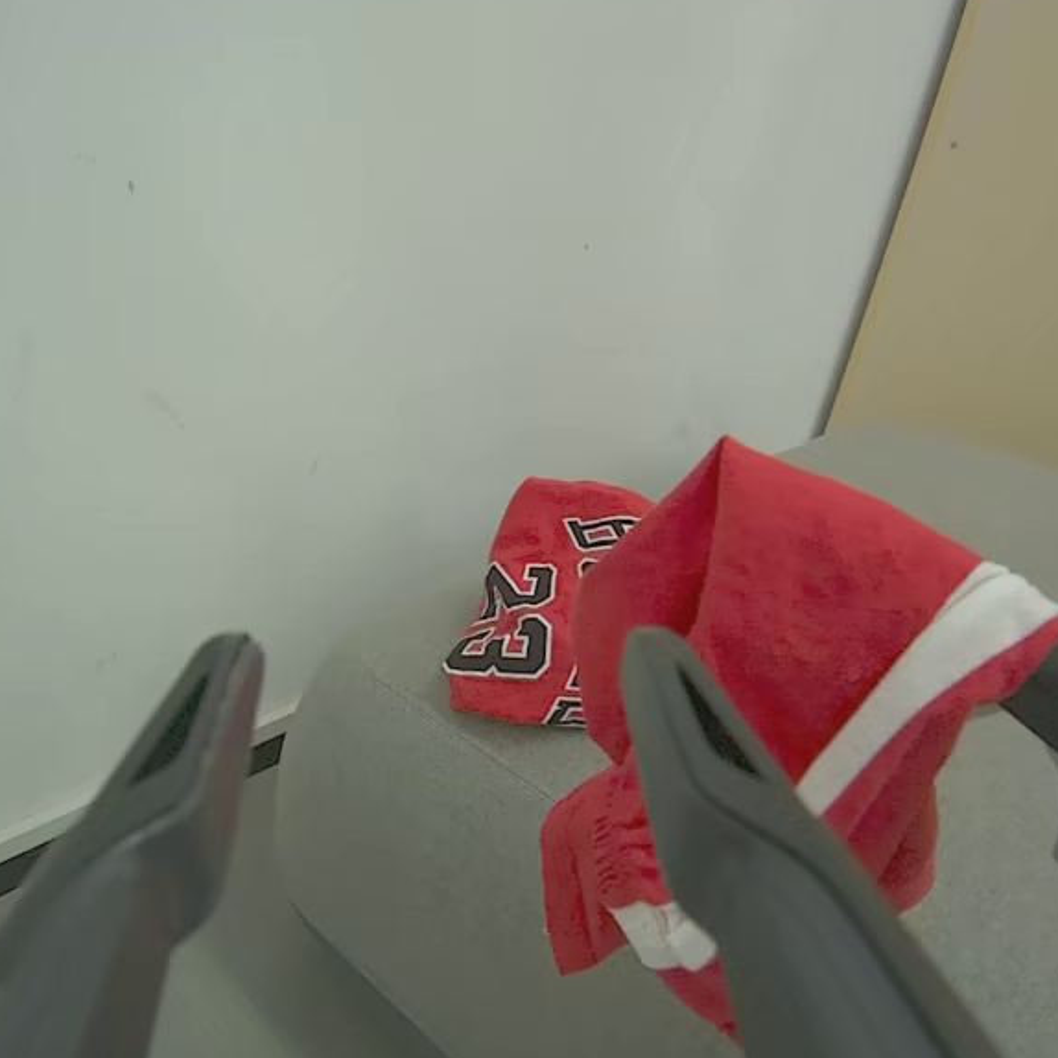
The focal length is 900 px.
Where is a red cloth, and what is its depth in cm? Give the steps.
Location: (572, 518)
Edges: (506, 720), (577, 482)
Span in pixels = √((577 - 506)² + (720 - 482)²) = 248 px
True span ≈ 17.2 cm
Distance = focal length × true span / span in pixels = 900 × 17.2 / 248 = 62.4 cm
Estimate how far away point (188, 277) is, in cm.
70.0
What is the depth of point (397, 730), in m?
0.60
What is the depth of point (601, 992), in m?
0.50
